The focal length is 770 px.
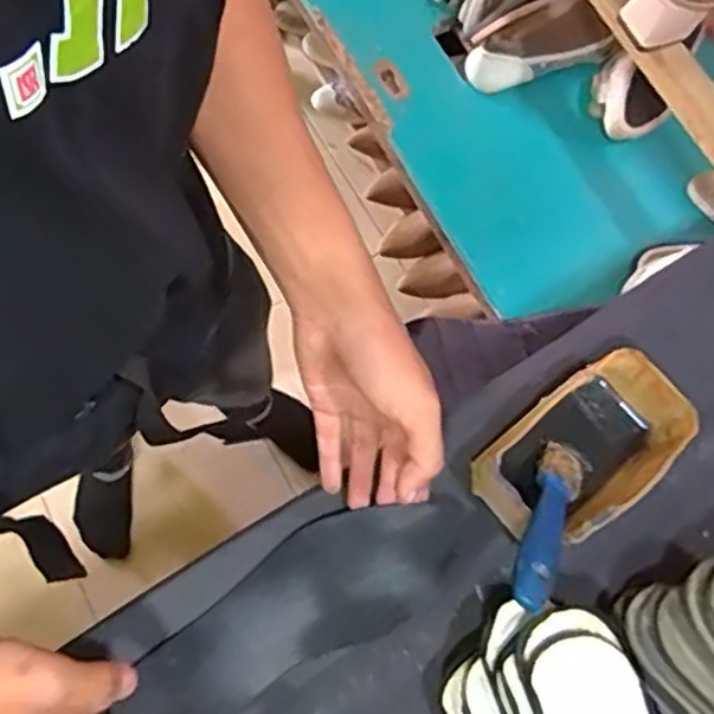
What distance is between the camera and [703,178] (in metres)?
0.915

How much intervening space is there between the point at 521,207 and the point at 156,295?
24.52 inches

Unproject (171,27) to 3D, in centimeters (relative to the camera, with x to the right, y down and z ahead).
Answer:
(-7.1, -12.6, 28.2)

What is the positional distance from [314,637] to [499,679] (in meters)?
0.112

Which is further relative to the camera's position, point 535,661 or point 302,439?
point 302,439

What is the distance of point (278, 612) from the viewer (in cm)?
50.8

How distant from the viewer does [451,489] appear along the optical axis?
559mm

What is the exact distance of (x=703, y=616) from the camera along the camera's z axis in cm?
46.3

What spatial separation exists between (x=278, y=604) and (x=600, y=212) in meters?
0.615

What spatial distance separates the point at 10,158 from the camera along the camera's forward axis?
22.6cm

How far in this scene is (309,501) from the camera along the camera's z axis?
539 millimetres

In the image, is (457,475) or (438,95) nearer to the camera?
(457,475)

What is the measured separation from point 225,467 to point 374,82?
28.92 inches

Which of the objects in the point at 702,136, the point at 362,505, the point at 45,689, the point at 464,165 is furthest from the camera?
the point at 464,165

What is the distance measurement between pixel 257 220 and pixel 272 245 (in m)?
0.016

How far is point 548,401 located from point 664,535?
0.117 m

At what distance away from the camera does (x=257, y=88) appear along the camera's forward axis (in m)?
0.411

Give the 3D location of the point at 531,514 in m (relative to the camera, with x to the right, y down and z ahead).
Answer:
(0.100, 0.093, 0.491)

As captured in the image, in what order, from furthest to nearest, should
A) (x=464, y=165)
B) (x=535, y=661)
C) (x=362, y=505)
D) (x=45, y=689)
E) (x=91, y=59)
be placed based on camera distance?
(x=464, y=165)
(x=362, y=505)
(x=535, y=661)
(x=45, y=689)
(x=91, y=59)

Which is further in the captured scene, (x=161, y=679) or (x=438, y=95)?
(x=438, y=95)

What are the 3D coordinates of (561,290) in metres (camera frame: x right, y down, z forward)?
(0.216, -0.074, 0.879)

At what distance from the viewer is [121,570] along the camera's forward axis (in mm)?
1281

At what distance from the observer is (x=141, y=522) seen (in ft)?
4.355
